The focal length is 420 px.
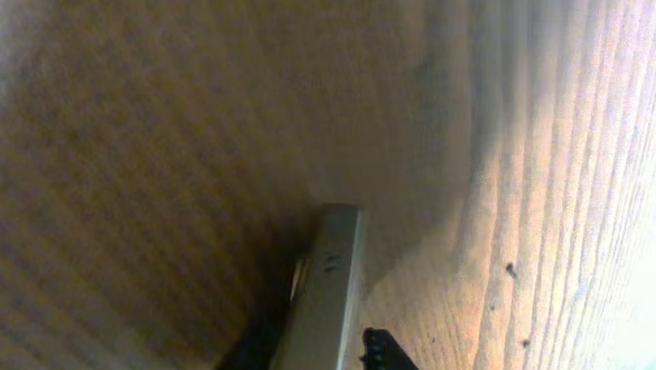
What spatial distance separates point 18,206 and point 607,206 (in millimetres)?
198

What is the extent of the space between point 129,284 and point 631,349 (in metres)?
0.380

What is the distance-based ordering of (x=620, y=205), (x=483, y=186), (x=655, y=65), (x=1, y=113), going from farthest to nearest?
(x=620, y=205), (x=655, y=65), (x=483, y=186), (x=1, y=113)

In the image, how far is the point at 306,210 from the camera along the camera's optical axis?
90mm

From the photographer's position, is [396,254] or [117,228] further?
[396,254]

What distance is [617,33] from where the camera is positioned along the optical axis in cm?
12.6

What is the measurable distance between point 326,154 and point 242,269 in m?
0.029

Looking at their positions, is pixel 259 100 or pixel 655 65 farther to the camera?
pixel 655 65

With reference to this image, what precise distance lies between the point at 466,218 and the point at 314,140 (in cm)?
6.1

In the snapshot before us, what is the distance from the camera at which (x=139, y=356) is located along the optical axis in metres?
0.083

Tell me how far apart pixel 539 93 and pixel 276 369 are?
0.328 ft

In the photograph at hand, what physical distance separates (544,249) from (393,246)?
0.082 meters

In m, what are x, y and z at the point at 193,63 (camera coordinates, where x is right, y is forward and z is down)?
(-0.021, 0.066, -0.019)

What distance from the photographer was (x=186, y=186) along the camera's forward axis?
0.243 ft

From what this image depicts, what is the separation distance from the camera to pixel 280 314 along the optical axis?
9.8 cm

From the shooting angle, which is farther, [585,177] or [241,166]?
[585,177]

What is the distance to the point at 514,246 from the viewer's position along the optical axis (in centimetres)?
14.6

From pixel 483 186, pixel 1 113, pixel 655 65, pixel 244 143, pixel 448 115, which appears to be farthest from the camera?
pixel 655 65

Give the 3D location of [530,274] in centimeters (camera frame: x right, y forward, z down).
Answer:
(7.8, 16.3, 3.5)

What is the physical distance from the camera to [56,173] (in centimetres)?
6.2

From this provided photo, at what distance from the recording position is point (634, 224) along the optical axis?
202 millimetres

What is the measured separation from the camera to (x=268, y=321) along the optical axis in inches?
3.70

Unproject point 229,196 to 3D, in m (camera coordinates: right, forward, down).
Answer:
(-0.018, 0.079, 0.002)
